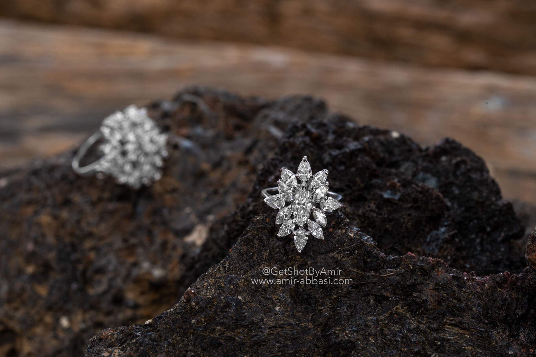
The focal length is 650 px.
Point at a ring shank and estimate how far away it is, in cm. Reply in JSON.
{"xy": [269, 194], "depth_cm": 14.9}
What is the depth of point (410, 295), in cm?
13.3
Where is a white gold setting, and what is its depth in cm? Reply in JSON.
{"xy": [302, 203], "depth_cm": 14.3}
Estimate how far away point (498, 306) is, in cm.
13.1
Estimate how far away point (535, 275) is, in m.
0.132
